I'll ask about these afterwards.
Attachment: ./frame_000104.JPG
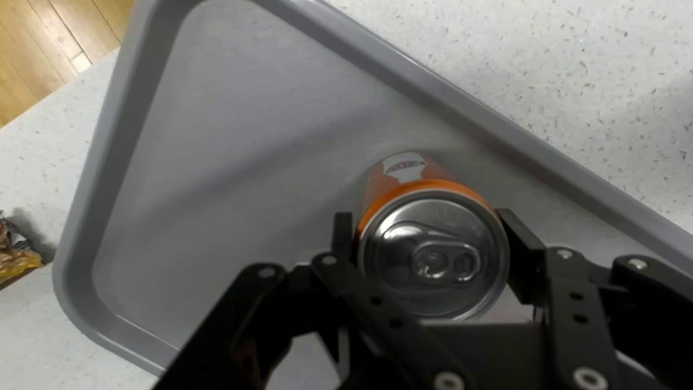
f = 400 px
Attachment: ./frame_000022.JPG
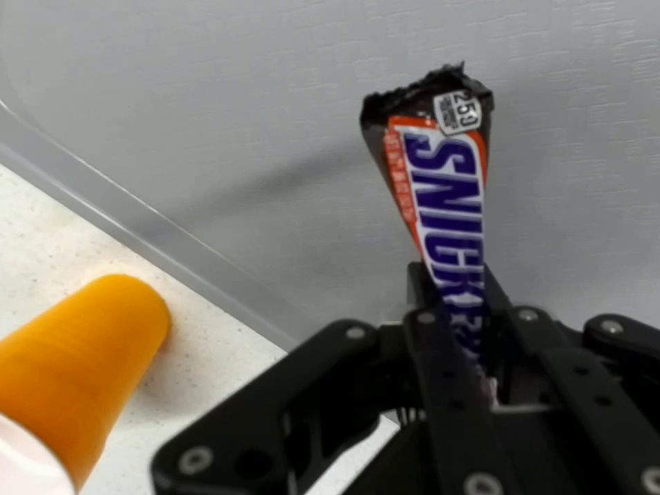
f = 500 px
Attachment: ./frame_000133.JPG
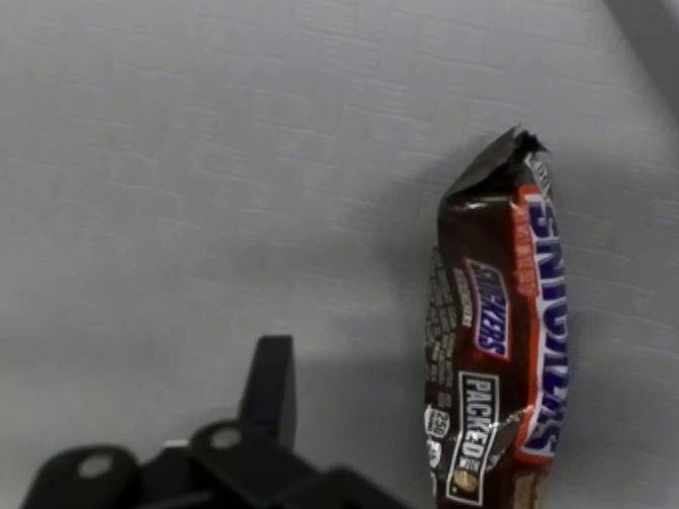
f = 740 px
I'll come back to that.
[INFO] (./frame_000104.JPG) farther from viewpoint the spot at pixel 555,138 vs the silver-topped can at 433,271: the spot at pixel 555,138
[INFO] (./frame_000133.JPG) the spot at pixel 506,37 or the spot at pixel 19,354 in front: the spot at pixel 506,37
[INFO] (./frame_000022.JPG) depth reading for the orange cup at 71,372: 24.6 centimeters
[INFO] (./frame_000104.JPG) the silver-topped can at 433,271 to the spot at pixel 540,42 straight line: 14.5 centimeters
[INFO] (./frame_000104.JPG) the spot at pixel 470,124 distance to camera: 21.7 centimeters
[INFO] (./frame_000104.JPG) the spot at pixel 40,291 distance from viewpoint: 32.4 centimeters
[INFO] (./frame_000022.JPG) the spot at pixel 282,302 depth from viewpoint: 29.7 centimeters
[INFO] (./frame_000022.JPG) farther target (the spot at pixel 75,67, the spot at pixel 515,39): the spot at pixel 75,67
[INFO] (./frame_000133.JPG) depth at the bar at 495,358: 18.9 centimeters
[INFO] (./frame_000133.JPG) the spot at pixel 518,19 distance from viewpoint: 18.1 centimeters
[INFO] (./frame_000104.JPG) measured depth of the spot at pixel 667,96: 21.3 centimeters
